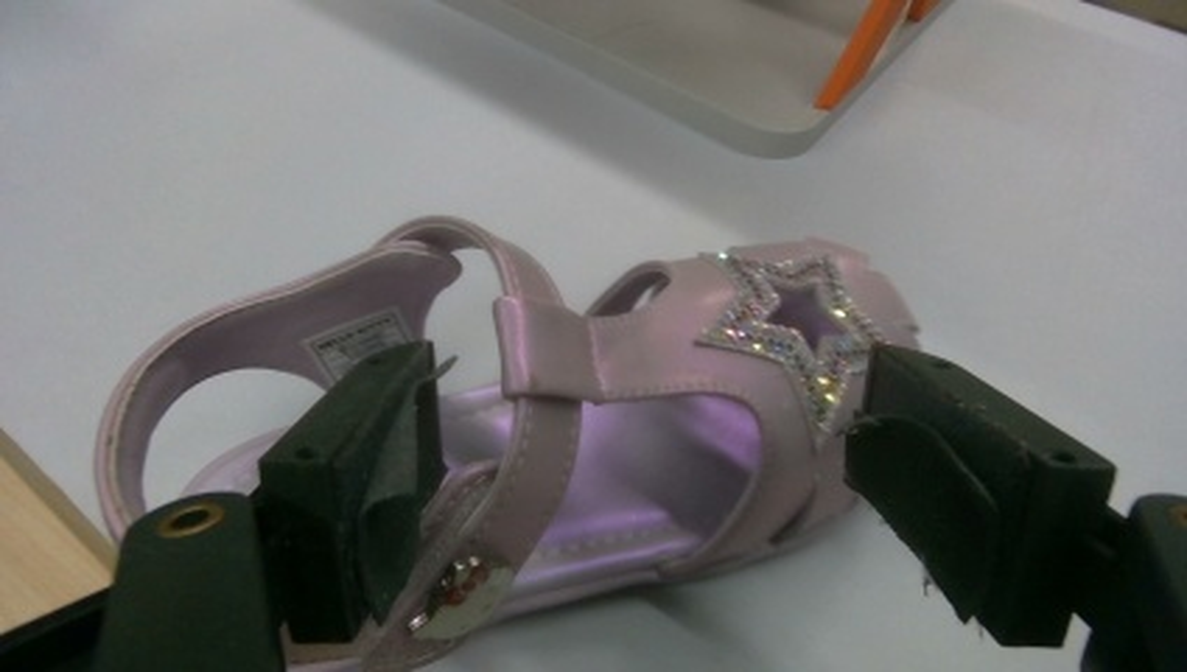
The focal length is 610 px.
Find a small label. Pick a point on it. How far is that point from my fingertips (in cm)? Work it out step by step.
Where the fingertips would meet: at (640, 371), depth ≈ 11.2 cm
Small label: at (365, 337), depth ≈ 11.1 cm
Ahead = object depth - fingertip depth = 11.1 - 11.2 = -0.1 cm
Right of the fingertips ≈ -5.0 cm
Down from the fingertips ≈ -0.6 cm
Straight-line distance = sqrt(ahead^2 + right^2 + down^2) = sqrt((-0.1)^2 + (-5.0)^2 + (-0.6)^2) = 5.0 cm
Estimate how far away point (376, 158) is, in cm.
21.9
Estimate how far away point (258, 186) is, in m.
0.206
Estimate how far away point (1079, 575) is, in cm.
6.6
